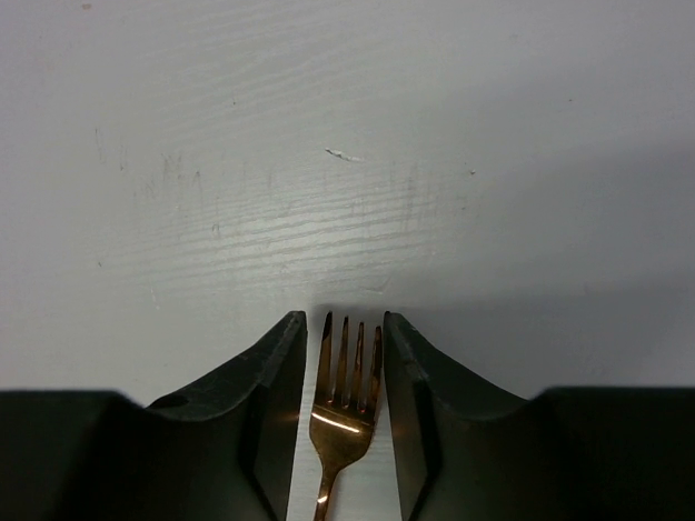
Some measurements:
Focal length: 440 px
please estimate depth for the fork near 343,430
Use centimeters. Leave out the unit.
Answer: 15.4
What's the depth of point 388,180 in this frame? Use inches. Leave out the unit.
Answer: 5.8
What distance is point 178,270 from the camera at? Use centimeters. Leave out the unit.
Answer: 16.8
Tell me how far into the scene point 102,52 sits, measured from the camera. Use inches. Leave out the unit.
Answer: 6.7
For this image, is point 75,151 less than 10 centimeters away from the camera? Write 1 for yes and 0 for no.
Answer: 0
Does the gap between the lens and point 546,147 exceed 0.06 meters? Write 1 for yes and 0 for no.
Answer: 1
